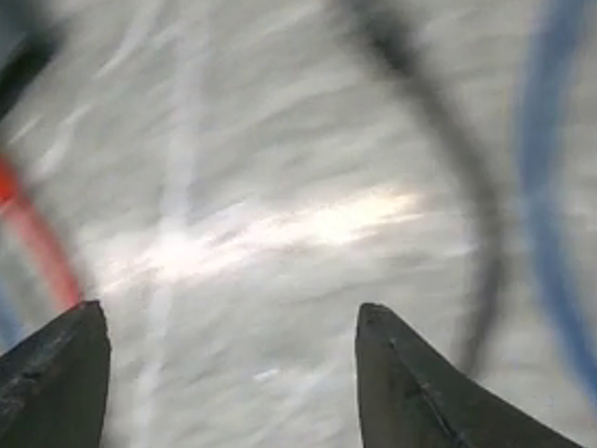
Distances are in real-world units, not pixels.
[request] Distance, the spot at pixel (197, 22) to the spot at pixel (524, 427)?
[reply] 25.9 centimeters
[request] Which one is less deep in the scene, the spot at pixel (524, 427) or the spot at pixel (578, 271)?
[reply] the spot at pixel (524, 427)
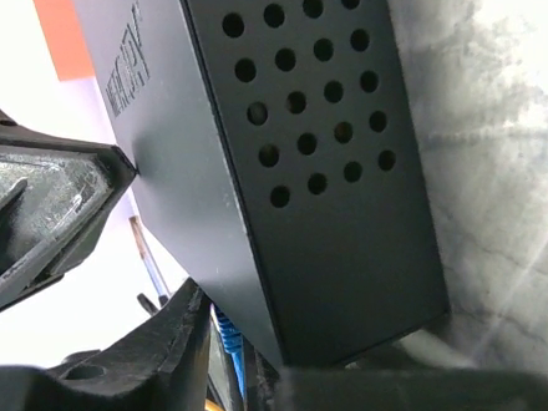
[request] Distance, the spot at pixel (395, 161) to the spot at pixel (510, 331)?
[reply] 2.5 centimeters
[request] Which one is less deep in the scene, the spot at pixel (395, 161) or the spot at pixel (16, 380)?
[reply] the spot at pixel (16, 380)
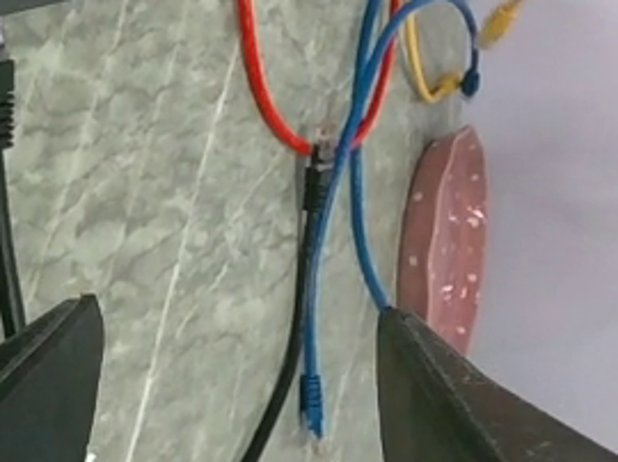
[request] Distance, the spot at pixel (532, 385) to the spot at pixel (117, 239)?
[reply] 57.3 centimeters
[request] Which one is less deep in the scene, the spot at pixel (532, 385) or the spot at pixel (555, 460)?
[reply] the spot at pixel (555, 460)
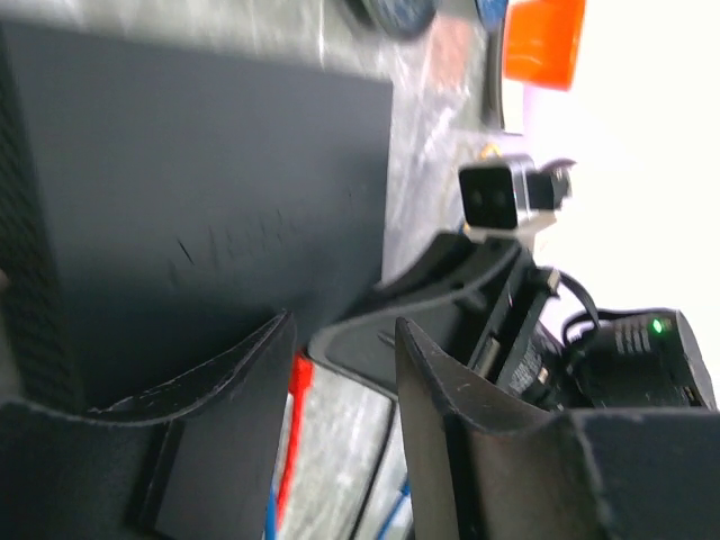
[request] Distance, the spot at pixel (217, 278) to the spot at pixel (473, 205)?
[reply] 19.4 centimeters
[request] Which one is less deep in the scene, the spot at pixel (473, 205) or the spot at pixel (217, 278)?
[reply] the spot at pixel (217, 278)
